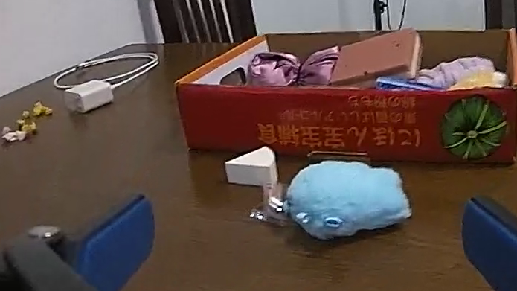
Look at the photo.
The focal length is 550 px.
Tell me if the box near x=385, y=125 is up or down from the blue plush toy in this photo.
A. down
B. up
B.
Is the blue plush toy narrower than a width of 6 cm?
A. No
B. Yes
A.
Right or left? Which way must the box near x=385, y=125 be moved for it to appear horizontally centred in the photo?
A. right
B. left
B.
